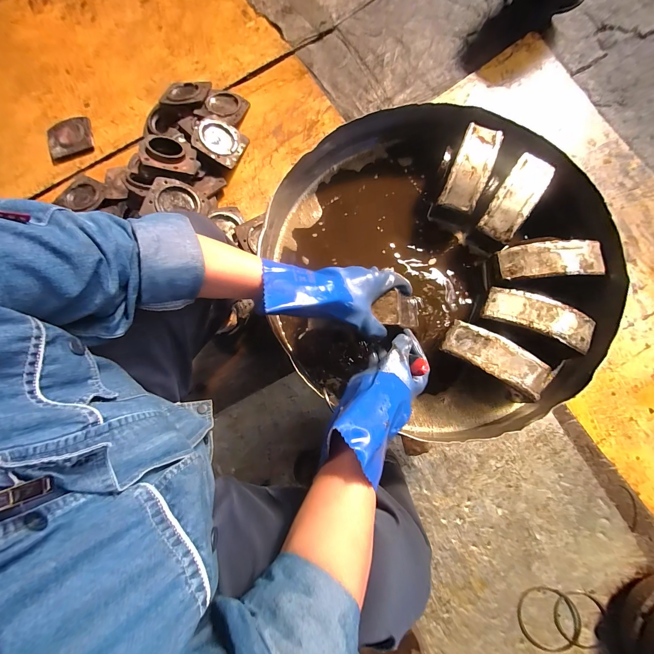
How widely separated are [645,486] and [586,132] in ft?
3.77

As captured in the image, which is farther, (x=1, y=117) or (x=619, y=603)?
(x=1, y=117)

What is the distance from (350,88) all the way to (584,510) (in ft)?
5.23

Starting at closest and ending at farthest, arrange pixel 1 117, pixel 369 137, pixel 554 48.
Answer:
pixel 369 137
pixel 554 48
pixel 1 117

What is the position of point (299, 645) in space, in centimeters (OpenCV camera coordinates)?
(-2.1, 23.7, 21.3)

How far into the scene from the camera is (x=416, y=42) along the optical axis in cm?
117.1

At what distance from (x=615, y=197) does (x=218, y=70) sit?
155.8cm

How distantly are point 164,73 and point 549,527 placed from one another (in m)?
2.09

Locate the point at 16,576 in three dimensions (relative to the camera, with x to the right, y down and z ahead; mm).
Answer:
(-154, 124, 142)

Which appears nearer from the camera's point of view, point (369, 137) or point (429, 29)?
point (369, 137)

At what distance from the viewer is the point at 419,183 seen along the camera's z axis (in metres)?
0.59

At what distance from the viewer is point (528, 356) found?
1.461 ft

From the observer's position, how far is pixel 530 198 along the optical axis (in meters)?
0.49

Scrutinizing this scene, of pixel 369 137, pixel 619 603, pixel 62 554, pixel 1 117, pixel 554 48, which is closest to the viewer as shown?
pixel 62 554

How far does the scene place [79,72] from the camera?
1296 mm

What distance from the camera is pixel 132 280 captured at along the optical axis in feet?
0.99

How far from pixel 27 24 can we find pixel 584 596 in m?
3.23

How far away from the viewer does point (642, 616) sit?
656 mm

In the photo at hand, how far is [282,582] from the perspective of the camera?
0.825ft

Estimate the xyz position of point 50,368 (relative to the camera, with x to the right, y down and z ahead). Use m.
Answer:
(-0.228, 0.035, 0.237)

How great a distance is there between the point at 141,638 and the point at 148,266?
0.29m

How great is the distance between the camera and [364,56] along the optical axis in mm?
1190

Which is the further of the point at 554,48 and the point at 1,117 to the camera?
the point at 1,117
